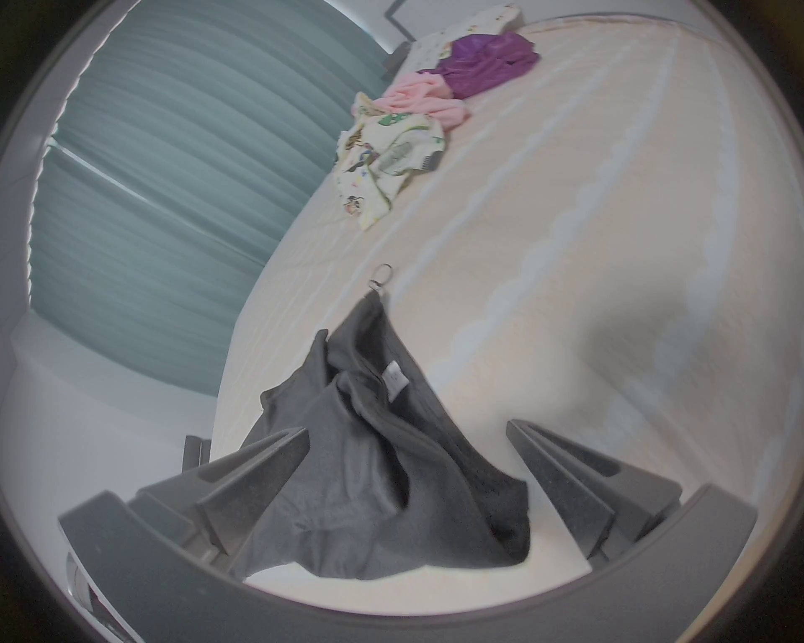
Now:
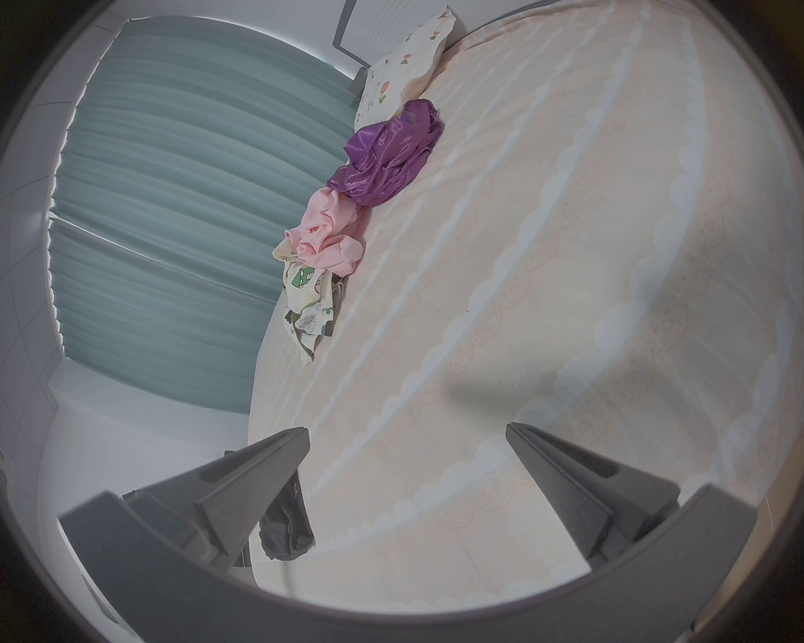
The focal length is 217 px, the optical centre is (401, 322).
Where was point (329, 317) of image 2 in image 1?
[438, 147]
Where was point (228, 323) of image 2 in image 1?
[208, 284]
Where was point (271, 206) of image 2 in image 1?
[281, 159]
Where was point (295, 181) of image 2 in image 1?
[310, 138]
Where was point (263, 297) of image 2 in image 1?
[253, 257]
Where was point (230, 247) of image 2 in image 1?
[228, 197]
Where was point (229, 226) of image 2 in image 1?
[231, 173]
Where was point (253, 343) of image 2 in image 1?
[232, 311]
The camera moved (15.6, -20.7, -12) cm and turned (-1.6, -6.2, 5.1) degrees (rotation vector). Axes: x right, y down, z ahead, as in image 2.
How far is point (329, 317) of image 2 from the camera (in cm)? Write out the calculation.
In image 1: (438, 147)
Lens distortion: too large to triangulate
Depth by eye ~ 31.9 cm
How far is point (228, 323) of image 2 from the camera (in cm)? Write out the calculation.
In image 1: (208, 284)
Lens distortion: too large to triangulate
Depth by eye ~ 155.3 cm
